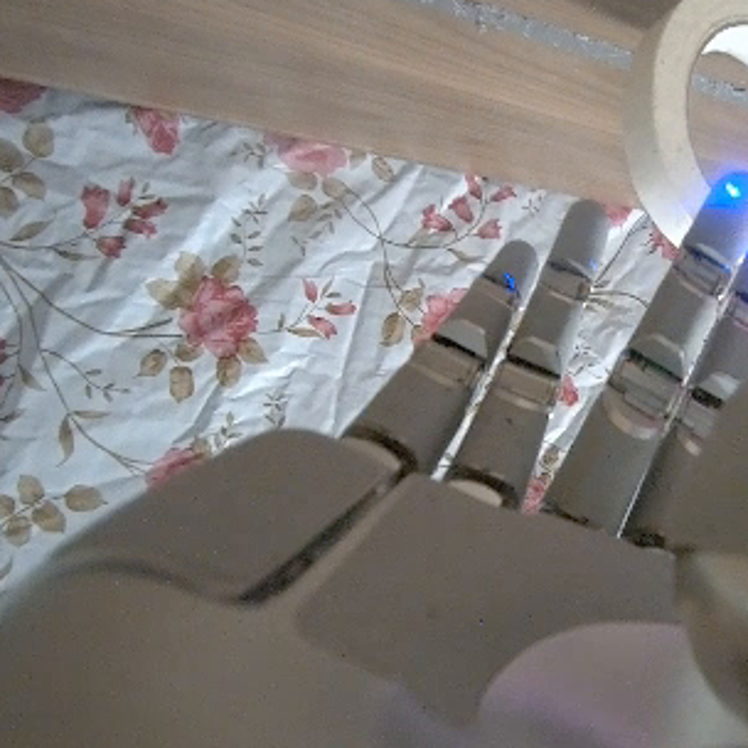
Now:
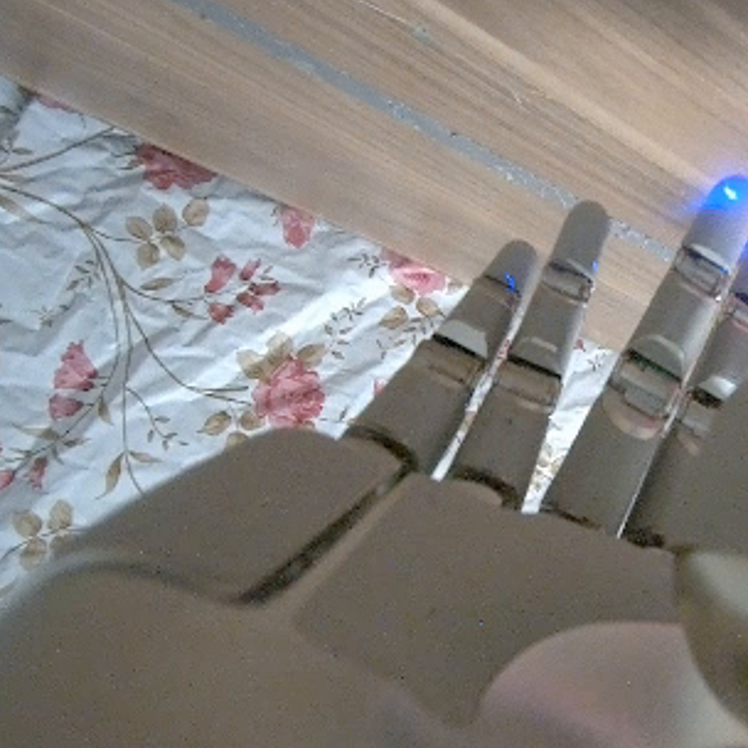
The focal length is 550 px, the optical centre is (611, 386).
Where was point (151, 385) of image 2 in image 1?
[67, 340]
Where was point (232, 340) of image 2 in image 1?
[136, 273]
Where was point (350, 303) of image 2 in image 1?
[249, 204]
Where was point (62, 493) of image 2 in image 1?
[21, 468]
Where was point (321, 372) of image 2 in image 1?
[243, 285]
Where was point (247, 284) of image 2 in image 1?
[129, 208]
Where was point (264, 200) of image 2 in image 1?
[110, 106]
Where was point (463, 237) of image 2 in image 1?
[348, 90]
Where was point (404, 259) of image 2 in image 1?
[292, 139]
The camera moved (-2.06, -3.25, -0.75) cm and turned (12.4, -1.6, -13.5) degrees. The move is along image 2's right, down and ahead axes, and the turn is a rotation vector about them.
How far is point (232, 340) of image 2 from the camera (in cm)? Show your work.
In image 1: (136, 273)
Lens distortion: small, but non-square pixels can throw off triangulation
Estimated depth: about 46.0 cm
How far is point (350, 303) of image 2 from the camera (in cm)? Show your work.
In image 1: (249, 204)
Lens distortion: small, but non-square pixels can throw off triangulation
Estimated depth: about 49.5 cm
